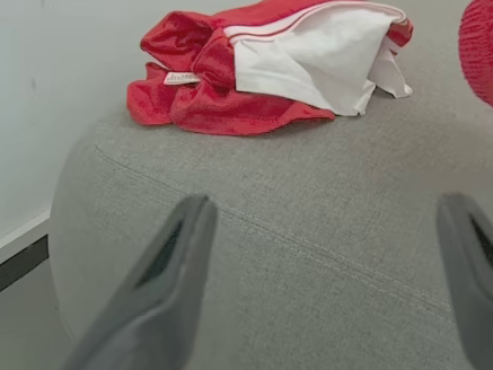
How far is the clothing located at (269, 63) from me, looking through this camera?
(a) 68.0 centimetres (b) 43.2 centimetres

b

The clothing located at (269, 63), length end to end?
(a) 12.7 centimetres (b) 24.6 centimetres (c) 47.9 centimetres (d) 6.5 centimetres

b

